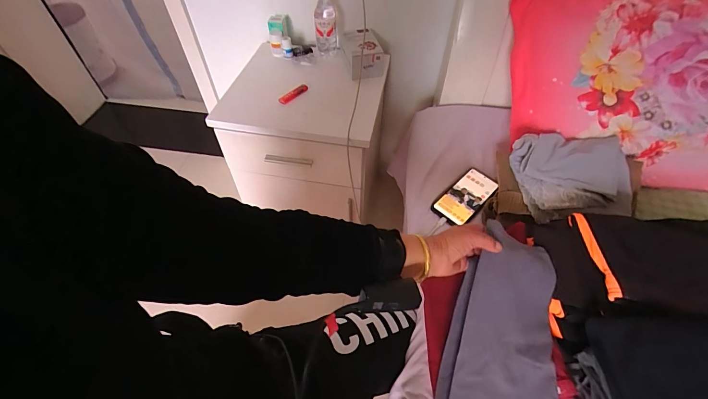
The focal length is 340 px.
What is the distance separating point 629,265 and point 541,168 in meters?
0.228

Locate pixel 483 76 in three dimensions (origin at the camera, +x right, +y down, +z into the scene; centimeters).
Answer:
(31.7, -29.9, 83.3)

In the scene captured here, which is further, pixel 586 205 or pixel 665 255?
pixel 586 205

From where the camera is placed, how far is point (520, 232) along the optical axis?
619mm

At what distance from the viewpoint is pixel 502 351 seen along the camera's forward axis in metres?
0.487

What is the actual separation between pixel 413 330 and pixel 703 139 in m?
0.658

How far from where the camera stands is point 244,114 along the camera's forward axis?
3.011ft

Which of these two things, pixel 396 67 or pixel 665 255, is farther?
pixel 396 67

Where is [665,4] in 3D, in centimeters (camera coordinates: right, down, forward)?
(60.2, -37.8, 66.3)

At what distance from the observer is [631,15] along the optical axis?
2.172 feet

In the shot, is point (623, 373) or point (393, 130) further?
point (393, 130)

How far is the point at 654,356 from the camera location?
16.00 inches

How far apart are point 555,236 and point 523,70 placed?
15.27 inches

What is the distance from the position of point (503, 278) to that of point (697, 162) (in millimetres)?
502

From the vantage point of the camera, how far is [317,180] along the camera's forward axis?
0.891 m

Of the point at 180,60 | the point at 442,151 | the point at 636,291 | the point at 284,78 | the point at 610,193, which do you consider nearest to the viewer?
the point at 636,291

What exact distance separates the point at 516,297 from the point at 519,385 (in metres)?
0.118

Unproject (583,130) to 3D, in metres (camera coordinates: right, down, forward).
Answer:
(0.462, -0.140, 0.688)

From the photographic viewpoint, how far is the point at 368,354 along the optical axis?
1.747 feet

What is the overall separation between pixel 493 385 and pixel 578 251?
0.233 meters

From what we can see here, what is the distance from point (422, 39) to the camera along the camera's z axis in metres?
1.190

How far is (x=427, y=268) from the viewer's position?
1.472ft

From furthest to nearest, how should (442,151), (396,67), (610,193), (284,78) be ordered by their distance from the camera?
(396,67)
(284,78)
(442,151)
(610,193)
